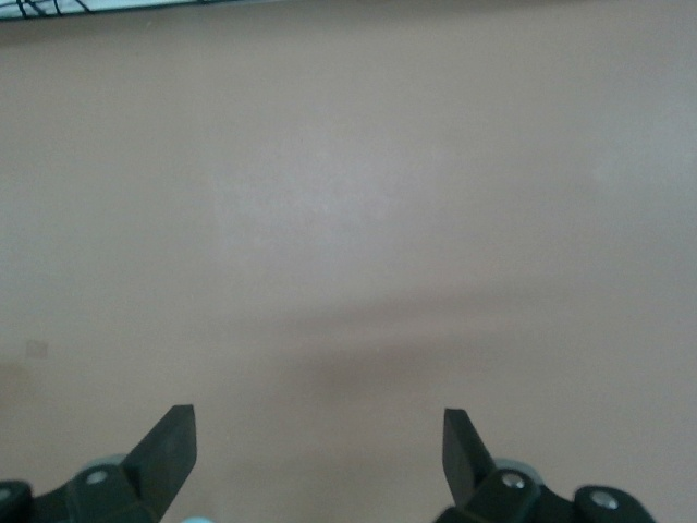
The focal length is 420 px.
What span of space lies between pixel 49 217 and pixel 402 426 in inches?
23.19

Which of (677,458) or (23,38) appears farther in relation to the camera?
(677,458)

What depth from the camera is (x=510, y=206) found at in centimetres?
59.6

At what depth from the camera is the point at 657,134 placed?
59.0cm

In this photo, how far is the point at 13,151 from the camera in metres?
0.59

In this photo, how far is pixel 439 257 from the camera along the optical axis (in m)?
0.60

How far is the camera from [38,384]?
0.61 m

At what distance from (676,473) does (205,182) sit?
80.9 centimetres

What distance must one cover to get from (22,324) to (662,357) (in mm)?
932

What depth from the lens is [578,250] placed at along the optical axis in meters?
0.60

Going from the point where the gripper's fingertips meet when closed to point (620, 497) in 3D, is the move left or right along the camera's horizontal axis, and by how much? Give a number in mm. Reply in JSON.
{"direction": "right", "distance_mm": 73}

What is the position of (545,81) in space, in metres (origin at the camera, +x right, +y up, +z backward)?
(0.271, 0.255, -0.586)

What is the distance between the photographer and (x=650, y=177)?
23.38 inches

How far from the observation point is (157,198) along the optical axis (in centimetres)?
59.4

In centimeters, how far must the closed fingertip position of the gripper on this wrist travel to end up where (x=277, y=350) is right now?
45.7

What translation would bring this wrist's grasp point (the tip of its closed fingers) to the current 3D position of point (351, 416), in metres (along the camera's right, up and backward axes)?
(0.011, -0.164, -0.448)

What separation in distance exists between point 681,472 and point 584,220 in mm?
402

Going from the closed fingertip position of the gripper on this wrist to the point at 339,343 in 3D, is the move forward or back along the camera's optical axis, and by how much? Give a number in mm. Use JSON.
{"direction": "forward", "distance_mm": 442}

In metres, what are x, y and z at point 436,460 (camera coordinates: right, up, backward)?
(0.125, -0.290, -0.616)

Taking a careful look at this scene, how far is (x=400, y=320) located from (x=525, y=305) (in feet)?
0.60

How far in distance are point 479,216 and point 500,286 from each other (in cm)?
10.4

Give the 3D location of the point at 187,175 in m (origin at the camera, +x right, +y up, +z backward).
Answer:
(-0.230, 0.123, -0.592)

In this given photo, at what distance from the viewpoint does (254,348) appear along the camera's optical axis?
60.6 cm
